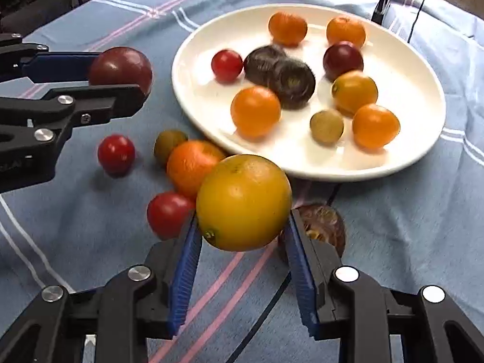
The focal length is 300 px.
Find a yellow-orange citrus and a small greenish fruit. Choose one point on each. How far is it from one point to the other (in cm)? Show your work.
Yellow-orange citrus: at (242, 201), depth ≈ 10.3 cm
Small greenish fruit: at (169, 144), depth ≈ 21.0 cm
Gap across the image ≈ 5.7 cm
Depth gap = 21.0 − 10.3 = 10.7 cm
Total distance = √(gap across the image² + depth gap²) = √(5.7² + 10.7²) = 12.1 cm
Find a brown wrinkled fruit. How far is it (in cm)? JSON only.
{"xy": [322, 225], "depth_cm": 16.5}
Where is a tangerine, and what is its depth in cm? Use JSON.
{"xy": [190, 165], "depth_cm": 18.5}
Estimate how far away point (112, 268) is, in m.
0.163
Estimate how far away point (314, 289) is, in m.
0.072
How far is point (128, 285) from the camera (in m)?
0.069
